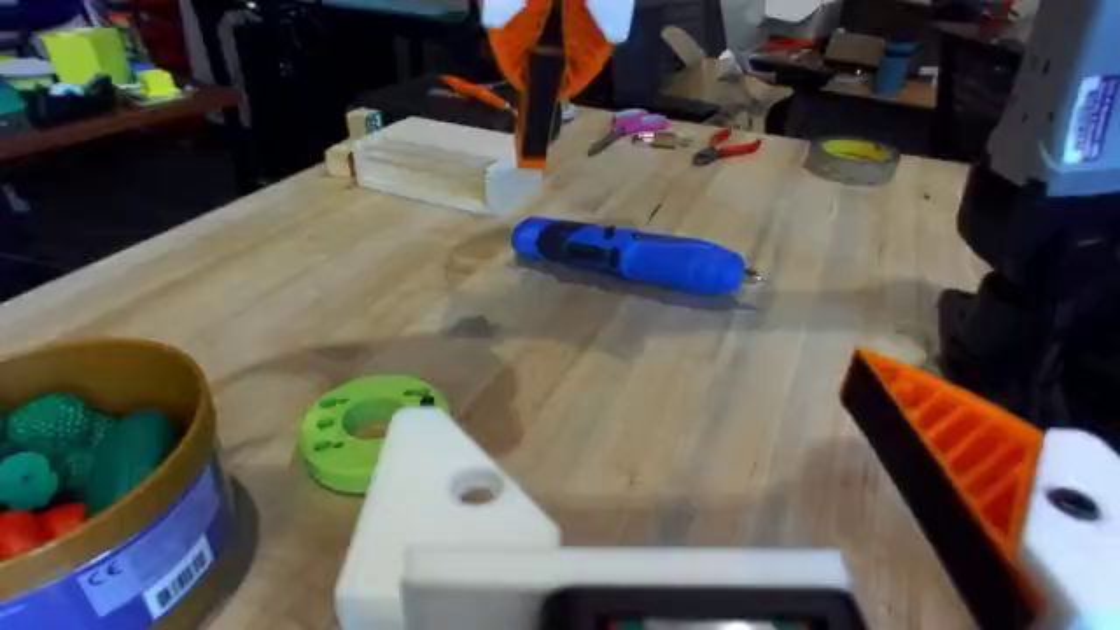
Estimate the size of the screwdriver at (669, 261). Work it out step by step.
Actual span ≈ 22.6 cm
Opposite edges: (514, 233), (761, 278)
Span in pixels = √((761 − 514)² + (278 − 233)²) = 251 px
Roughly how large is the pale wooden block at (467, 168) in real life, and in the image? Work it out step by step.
Actual span ≈ 21.2 cm
Opposite edges: (356, 149), (541, 181)
Span in pixels = √((541 − 356)² + (181 − 149)²) = 188 px
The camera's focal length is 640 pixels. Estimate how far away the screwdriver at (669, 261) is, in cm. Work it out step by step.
Depth = focal length × actual span / span in pixels = 640 × 22.6 / 251 = 57.6 cm
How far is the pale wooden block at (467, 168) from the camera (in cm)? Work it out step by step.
Depth = focal length × actual span / span in pixels = 640 × 21.2 / 188 = 72.2 cm
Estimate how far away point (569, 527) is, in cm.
34.4
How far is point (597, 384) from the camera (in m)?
0.45
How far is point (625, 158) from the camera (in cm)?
83.6
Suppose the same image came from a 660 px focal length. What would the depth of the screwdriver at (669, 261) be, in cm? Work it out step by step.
Depth = focal length × actual span / span in pixels = 660 × 22.6 / 251 = 59.4 cm
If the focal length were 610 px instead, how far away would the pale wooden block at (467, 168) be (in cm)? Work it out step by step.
Depth = focal length × actual span / span in pixels = 610 × 21.2 / 188 = 68.8 cm
